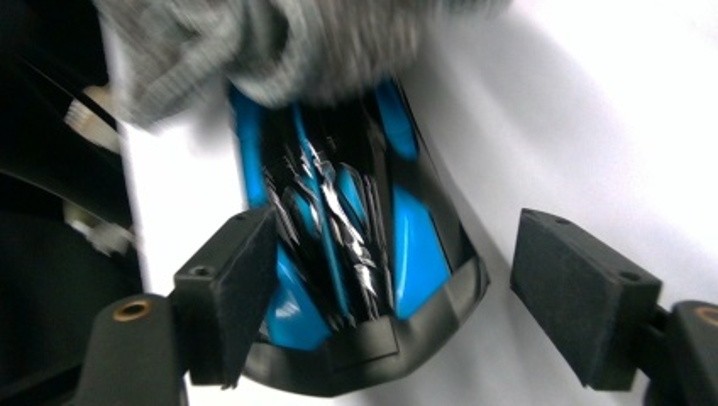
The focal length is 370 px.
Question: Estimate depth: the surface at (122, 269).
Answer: Approximately 28.5 cm.

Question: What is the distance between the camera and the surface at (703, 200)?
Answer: Approximately 9.9 cm.

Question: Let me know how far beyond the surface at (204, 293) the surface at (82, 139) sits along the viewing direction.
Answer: Approximately 33.9 cm.

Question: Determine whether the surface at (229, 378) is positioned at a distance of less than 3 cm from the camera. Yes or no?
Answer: No.

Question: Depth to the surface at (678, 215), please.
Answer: Approximately 10.0 cm.

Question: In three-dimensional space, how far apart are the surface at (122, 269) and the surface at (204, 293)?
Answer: Approximately 27.8 cm.

